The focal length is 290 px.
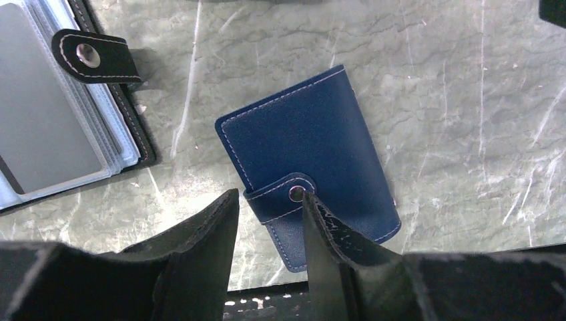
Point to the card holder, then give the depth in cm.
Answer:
(310, 154), 15.5 cm

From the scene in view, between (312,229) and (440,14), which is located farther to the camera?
(440,14)

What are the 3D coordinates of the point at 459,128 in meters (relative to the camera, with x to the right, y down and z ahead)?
(0.110, -0.021, 0.178)

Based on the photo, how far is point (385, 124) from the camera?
0.174 m

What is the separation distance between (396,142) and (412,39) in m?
0.059

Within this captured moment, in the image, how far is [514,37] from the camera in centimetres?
16.3

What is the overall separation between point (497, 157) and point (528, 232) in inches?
2.67

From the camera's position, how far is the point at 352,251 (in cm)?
7.4

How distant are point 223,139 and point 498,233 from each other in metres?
0.202

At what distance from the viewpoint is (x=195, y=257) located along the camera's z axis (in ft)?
0.240

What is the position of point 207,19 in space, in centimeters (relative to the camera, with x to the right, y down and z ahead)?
(-4.0, -7.5, 15.2)

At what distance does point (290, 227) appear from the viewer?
16.5 centimetres

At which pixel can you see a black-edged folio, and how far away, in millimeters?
(60, 120), 148 millimeters

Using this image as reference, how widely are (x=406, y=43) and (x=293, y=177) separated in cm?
9.9

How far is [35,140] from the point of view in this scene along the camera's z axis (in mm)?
151

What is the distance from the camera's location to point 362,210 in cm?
16.6

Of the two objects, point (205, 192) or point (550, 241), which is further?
point (550, 241)

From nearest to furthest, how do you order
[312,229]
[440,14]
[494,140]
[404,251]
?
1. [312,229]
2. [440,14]
3. [494,140]
4. [404,251]

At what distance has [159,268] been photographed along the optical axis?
53 mm
